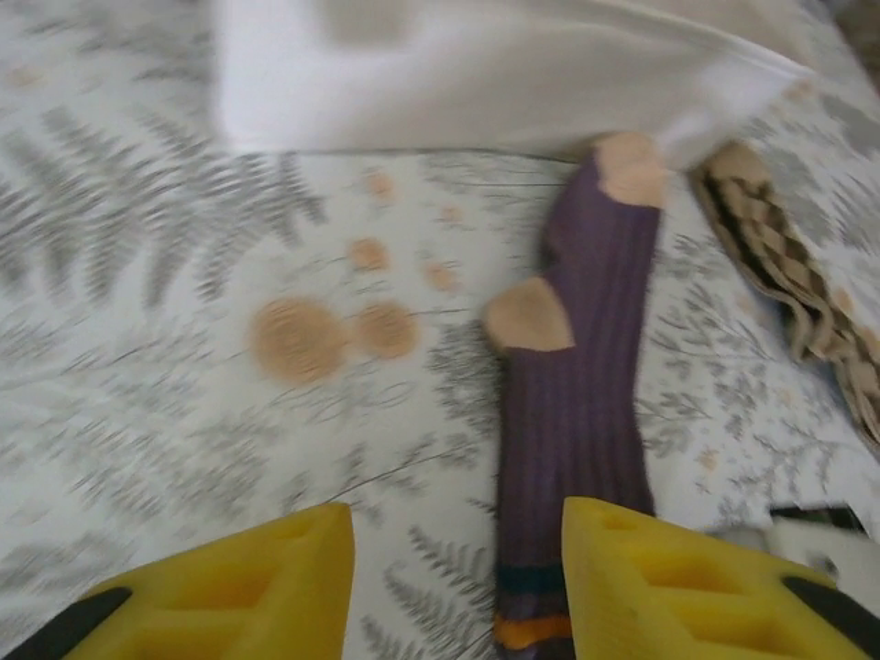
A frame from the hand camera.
<question>Where is the checked sock at 785,277 relative to the table cover at 164,414 in the image, left or right?</question>
<answer>right</answer>
<question>After the gripper moves 0.07m in its pointing direction, are the fingertips beyond the point level with the table cover at 164,414?</question>
<answer>no</answer>
<question>Down or up in the picture: which way must the table cover at 164,414 go to end up at the checked sock at 785,277?</question>
<answer>up</answer>
<question>Relative to the camera, is the checked sock at 785,277 closer or farther than the table cover at 164,414?</question>
<answer>farther</answer>
